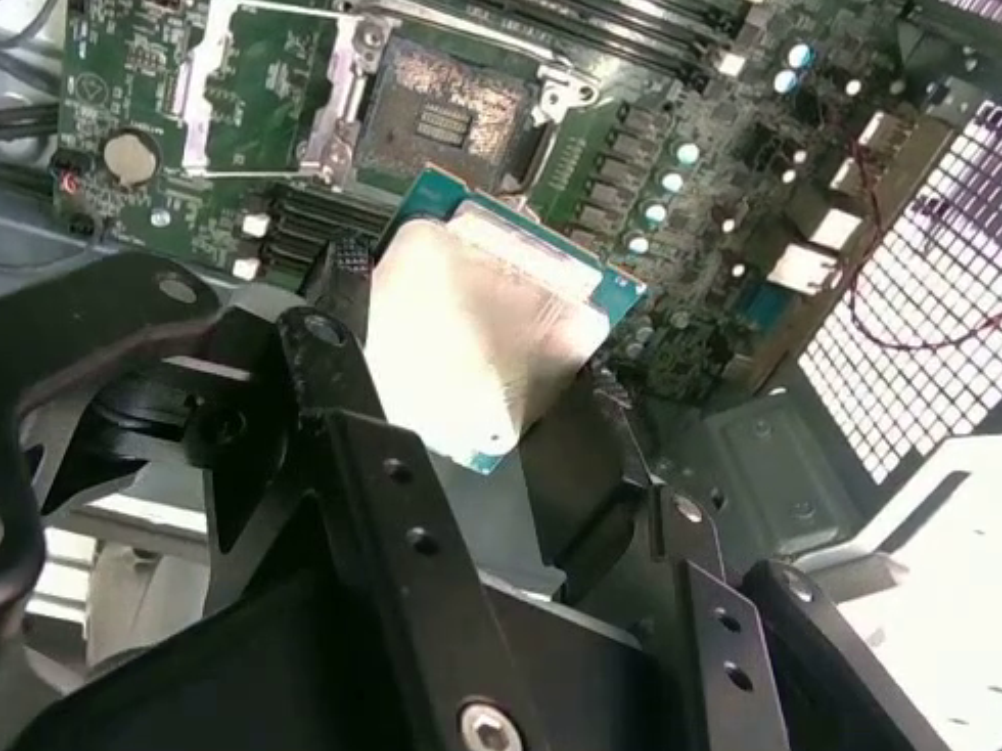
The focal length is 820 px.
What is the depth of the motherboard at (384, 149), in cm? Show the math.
True span ≈ 32.0 cm
Endpoints: (60, 149), (896, 149)
Span in the image = 896 − 60 = 836 px
Distance = focal length × true span / span in the image = 820 × 32.0 / 836 = 31.4 cm
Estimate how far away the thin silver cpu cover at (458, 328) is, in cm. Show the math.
True span ≈ 4.1 cm
Endpoints: (372, 281), (564, 386)
Span in the image = √((564 − 372)² + (386 − 281)²) = 219 px
Distance = focal length × true span / span in the image = 820 × 4.1 / 219 = 15.4 cm
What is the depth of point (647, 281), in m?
0.350
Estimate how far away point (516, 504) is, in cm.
29.7
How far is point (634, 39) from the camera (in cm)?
29.1
